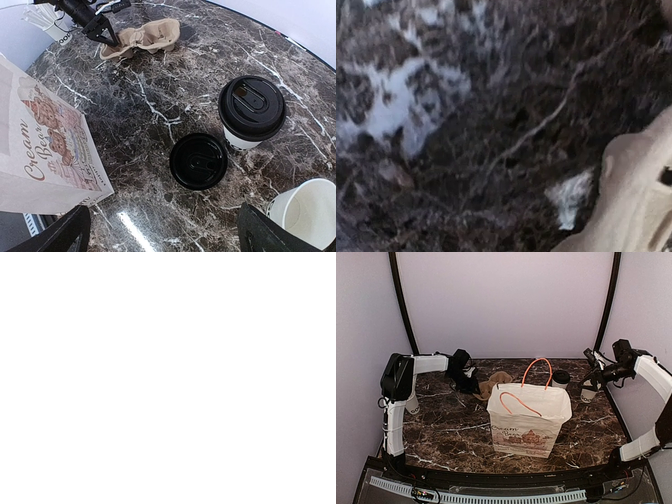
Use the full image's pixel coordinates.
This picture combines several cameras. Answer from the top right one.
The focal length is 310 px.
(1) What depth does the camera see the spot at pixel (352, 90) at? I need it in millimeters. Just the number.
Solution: 84
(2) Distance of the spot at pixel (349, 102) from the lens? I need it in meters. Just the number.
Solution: 0.084
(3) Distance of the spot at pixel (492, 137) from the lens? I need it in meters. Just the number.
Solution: 0.096
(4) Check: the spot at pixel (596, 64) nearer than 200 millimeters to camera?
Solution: Yes
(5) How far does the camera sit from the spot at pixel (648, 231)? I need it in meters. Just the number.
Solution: 0.110
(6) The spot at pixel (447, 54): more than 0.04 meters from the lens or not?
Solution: Yes
